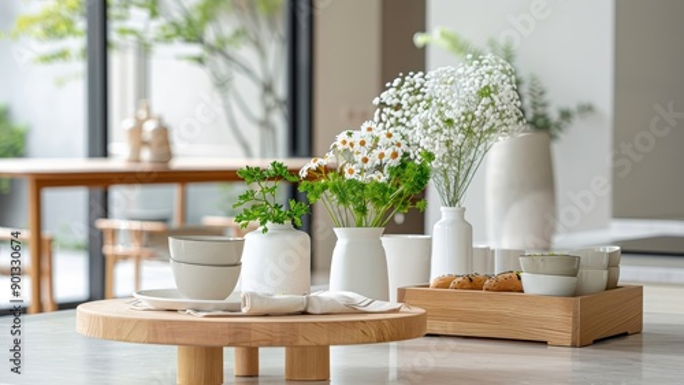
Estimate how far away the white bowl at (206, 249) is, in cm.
227.7
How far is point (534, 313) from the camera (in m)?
2.604
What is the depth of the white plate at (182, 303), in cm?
224.0
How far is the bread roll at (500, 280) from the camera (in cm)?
260.6
